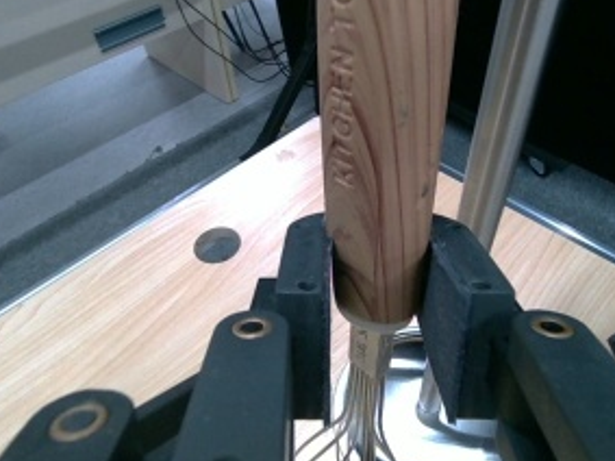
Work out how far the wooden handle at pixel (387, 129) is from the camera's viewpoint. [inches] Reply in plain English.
It's 3 inches away.

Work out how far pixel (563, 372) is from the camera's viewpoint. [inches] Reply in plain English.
It's 2 inches away.

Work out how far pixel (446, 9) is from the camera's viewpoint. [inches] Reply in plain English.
It's 3 inches away.

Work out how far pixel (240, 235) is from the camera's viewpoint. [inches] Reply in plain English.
It's 20 inches away.

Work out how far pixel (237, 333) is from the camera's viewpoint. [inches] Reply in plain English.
It's 3 inches away.

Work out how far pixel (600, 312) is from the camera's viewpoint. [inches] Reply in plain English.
It's 16 inches away.

